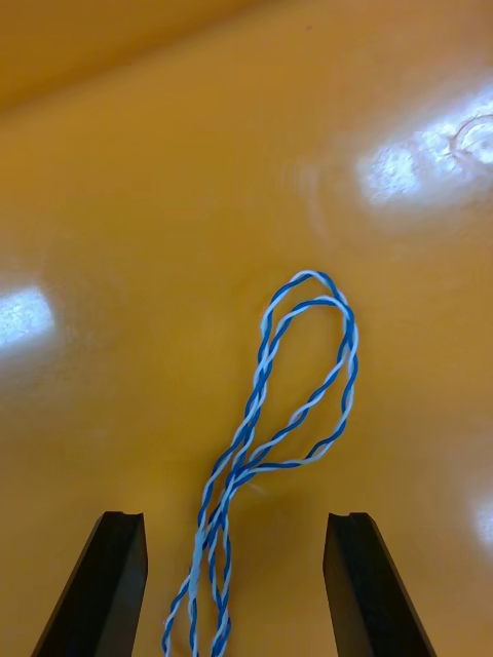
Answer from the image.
**Question:** need distance the point at [443, 641] to the point at [356, 155]
[A] 0.285 metres
[B] 0.152 metres
[C] 0.533 metres
[D] 0.999 metres
**Answer:** B

**Question:** Can you tell if the point at [469, 337] is more than 0.05 metres away from the camera?
[A] No
[B] Yes
**Answer:** B

**Question:** How long would a straight line from the point at [428, 188] to the point at [469, 337] be?
[A] 0.043 metres
[B] 0.205 metres
[C] 0.094 metres
**Answer:** A

**Question:** How far do you reckon the point at [461, 109] is from the point at [84, 129]?
[A] 0.100 metres
[B] 0.061 metres
**Answer:** A

